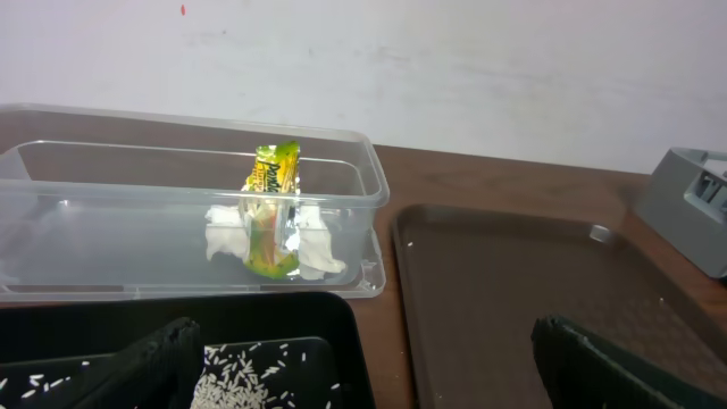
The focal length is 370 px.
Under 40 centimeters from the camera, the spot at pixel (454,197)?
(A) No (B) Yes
A
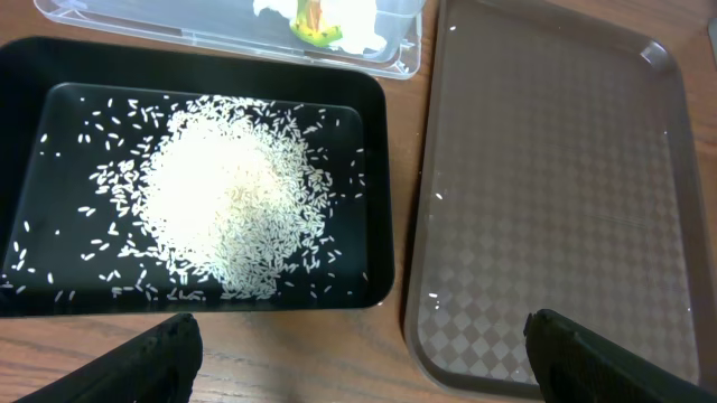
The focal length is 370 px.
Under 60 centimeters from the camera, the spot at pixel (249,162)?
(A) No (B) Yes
B
